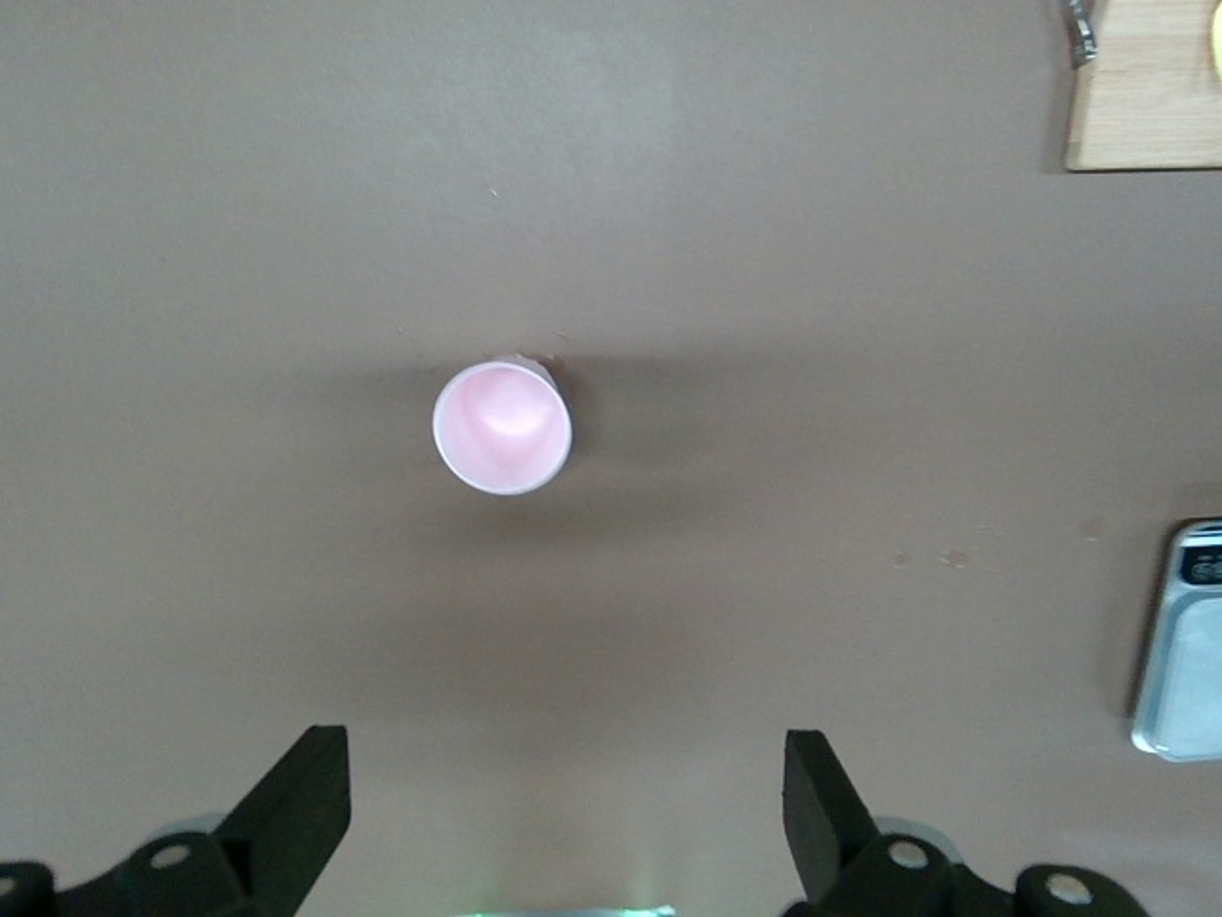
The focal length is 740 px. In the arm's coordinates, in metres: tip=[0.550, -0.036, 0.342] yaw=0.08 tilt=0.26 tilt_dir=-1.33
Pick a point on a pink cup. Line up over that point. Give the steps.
Pink cup: pixel (503, 428)
Where the gripper would land: (576, 381)
Gap right in the image ~ -0.048 m
Gap up in the image ~ -0.022 m
Image right, in the arm's axes = (cos(yaw), sin(yaw)) = (cos(0.08), sin(0.08)) = (0.997, 0.080)
Image up, in the arm's axes = (-sin(yaw), cos(yaw)) = (-0.080, 0.997)
Move = gap right * image right + gap up * image up = -0.048 * (0.997, 0.080) + (-0.022) * (-0.080, 0.997) = (-0.046, -0.026) m
Goal = tip + move = (0.550, -0.036) + (-0.046, -0.026) = (0.504, -0.062) m
Distance to move = sqrt((-0.046)**2 + (-0.026)**2) = 0.053 m
Lined up before moving (within 0.02 m)? 0.053 >= 0.02, so no
